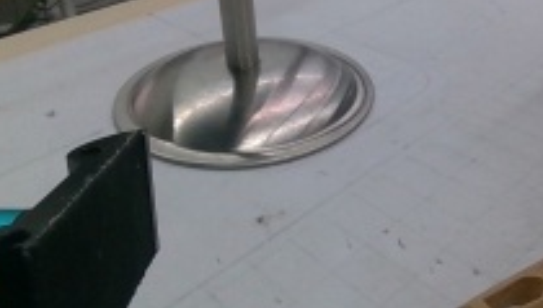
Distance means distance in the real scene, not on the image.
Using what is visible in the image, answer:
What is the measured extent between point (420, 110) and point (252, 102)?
0.09 m

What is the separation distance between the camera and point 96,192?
8.6 centimetres

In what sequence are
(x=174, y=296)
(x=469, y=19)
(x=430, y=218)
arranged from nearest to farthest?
(x=174, y=296) < (x=430, y=218) < (x=469, y=19)

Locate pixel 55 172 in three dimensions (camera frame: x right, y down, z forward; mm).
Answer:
(-104, 9, 282)

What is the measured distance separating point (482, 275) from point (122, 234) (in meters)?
0.16

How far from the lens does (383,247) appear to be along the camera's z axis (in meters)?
0.23

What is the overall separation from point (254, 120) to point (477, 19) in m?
0.21

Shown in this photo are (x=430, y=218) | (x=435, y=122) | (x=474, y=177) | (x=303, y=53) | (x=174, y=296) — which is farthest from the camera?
(x=303, y=53)

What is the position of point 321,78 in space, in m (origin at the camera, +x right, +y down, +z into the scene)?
(0.030, -0.044, 0.329)

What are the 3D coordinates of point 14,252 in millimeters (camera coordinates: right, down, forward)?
(-30, 11, 68)

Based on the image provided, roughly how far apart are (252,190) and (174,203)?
3.5 cm

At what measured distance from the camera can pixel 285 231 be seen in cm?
23.6

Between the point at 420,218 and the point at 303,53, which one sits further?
the point at 303,53

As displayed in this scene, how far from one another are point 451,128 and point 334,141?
63 mm

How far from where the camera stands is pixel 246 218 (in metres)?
0.24

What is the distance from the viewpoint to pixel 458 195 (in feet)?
0.81

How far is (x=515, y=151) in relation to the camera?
270 millimetres

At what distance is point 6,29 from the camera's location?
2001 millimetres

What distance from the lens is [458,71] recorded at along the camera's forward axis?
0.34 meters

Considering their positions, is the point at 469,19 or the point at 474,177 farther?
the point at 469,19

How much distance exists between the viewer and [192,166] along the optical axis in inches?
10.93

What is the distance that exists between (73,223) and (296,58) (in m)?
0.28

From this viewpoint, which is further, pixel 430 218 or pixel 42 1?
pixel 42 1
